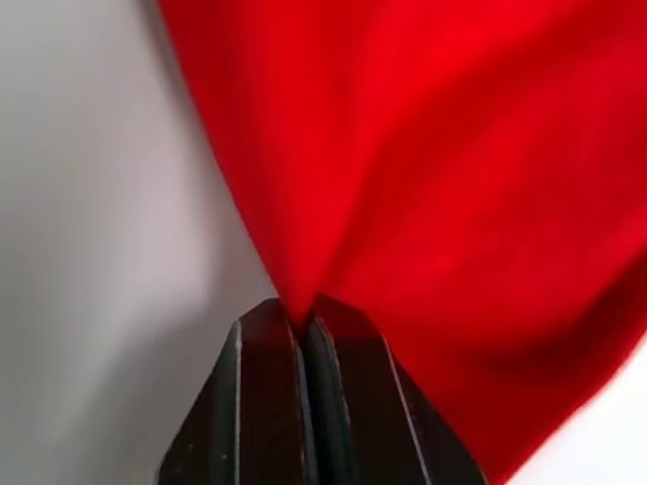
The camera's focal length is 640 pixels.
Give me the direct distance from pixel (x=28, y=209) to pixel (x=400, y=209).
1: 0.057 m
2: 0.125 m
1
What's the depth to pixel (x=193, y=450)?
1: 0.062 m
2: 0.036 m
1
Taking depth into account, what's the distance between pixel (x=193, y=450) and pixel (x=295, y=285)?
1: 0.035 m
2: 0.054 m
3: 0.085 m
1
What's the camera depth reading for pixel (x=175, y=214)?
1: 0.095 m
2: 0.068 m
1
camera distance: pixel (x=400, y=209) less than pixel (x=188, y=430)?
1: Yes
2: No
2
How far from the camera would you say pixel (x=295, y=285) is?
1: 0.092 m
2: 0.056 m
1
